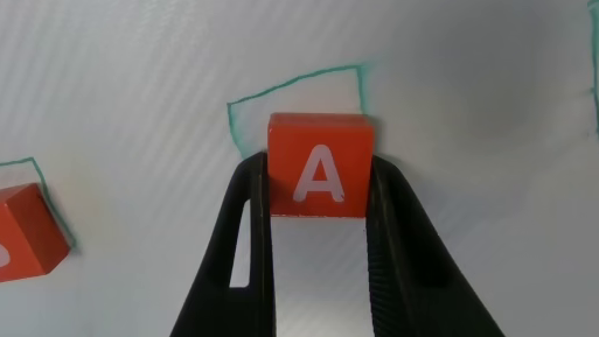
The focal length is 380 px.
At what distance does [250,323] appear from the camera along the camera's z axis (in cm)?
7.1

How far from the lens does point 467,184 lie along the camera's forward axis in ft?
0.415

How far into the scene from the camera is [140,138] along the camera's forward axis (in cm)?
12.0

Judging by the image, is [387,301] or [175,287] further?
[175,287]

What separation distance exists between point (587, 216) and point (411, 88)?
78 millimetres

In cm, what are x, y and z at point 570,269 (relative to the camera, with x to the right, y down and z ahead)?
(9.8, 3.7, 13.9)

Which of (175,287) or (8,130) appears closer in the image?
(8,130)

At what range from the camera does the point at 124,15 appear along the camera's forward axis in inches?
4.19

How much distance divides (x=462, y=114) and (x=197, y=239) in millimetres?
97

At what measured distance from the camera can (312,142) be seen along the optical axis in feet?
0.352

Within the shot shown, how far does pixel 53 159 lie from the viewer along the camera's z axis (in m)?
0.122

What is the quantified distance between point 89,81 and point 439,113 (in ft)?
0.353

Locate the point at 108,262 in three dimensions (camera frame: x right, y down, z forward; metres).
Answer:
(-0.072, 0.036, 0.137)

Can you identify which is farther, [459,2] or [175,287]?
[175,287]

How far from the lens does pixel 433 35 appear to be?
0.360 feet

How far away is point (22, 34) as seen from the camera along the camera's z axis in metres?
0.108

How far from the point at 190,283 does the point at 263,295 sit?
7.5cm
